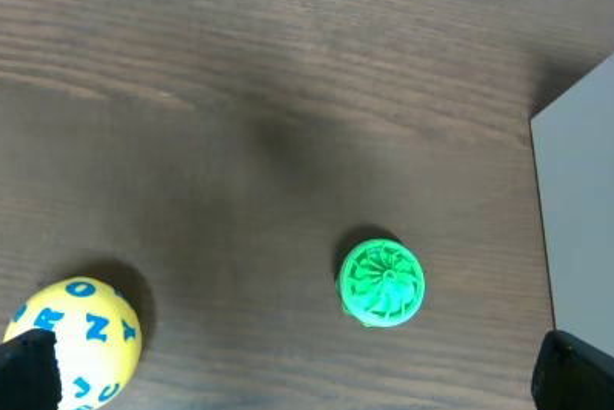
### For the lettered ball to come in line with the fixed gripper, does it have to move right? (yes/no)
Yes.

### Which horizontal direction does the green round toy take toward the lettered ball in this image, right or left?
Left.

### Along the gripper's pointing axis, does a displacement of 15 centimeters leave the fingertips short of the plane level with the lettered ball? (yes/no)
No.

